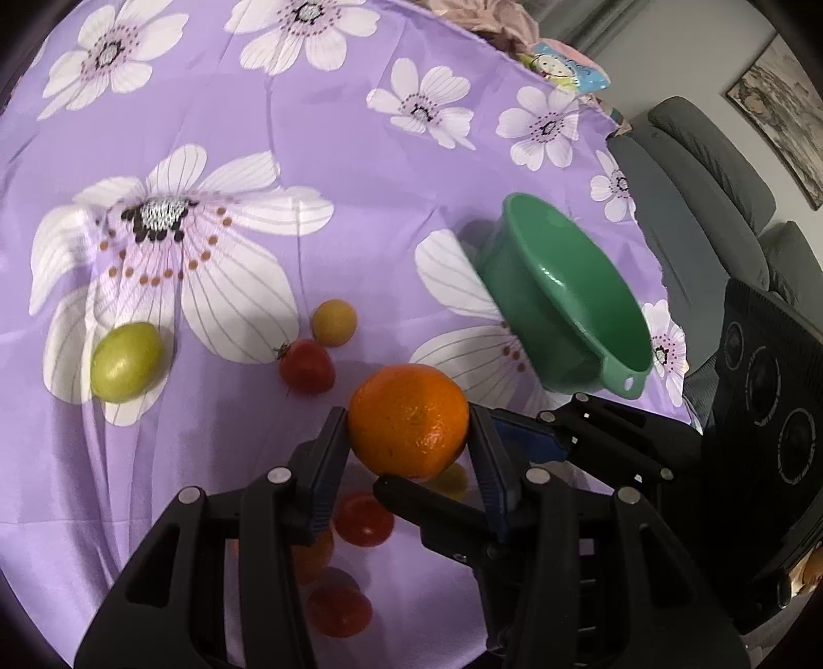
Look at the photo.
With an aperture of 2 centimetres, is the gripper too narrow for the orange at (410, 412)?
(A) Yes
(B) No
A
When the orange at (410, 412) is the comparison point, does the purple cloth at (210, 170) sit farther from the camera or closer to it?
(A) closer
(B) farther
B
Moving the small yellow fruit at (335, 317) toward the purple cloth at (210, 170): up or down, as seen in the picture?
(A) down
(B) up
B
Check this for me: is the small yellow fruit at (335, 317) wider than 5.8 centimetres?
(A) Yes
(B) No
B
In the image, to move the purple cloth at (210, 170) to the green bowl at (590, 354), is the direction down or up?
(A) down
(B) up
A
